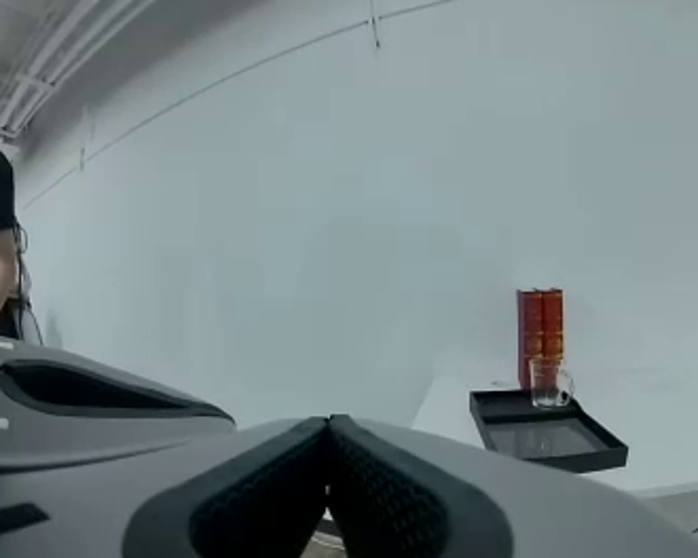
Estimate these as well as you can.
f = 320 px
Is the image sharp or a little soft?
A little soft
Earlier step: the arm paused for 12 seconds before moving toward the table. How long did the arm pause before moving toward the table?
The arm paused for 12 seconds.
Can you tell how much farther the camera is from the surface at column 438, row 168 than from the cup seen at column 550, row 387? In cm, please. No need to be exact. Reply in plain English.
The surface at column 438, row 168 is farther from the camera than the cup seen at column 550, row 387 by 37 cm.
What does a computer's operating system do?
It manages the computer's hardware and lets other programs run.
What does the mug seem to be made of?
It seems to be made of clear glass.
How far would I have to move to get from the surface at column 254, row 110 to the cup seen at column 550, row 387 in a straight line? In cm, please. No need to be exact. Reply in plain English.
The Euclidean distance from the surface at column 254, row 110 to the cup seen at column 550, row 387 measures 146 cm.
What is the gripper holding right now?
Nothing visible
